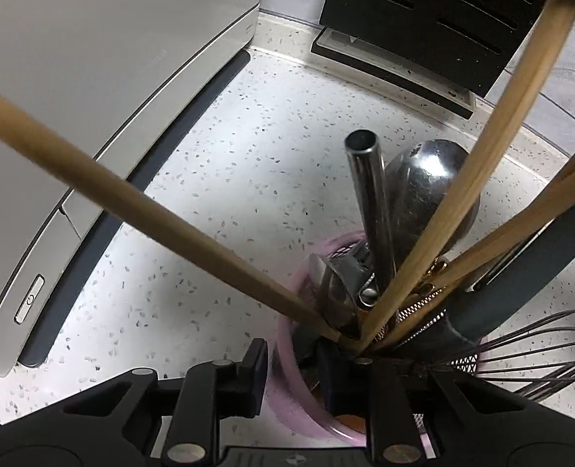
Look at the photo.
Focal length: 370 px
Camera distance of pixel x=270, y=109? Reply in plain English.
Pixel x=270, y=109 sits 320 mm from the camera.
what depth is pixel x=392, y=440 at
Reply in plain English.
Along the camera's viewing axis, pixel x=392, y=440 is 61 mm out.
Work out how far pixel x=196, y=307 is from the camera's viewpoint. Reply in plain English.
In camera coordinates, pixel x=196, y=307 has a depth of 220 mm.
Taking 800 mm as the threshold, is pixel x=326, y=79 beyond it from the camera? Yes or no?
No
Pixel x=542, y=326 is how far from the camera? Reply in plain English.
Pixel x=542, y=326 has a depth from the camera of 258 mm.
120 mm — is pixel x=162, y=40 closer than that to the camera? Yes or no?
No
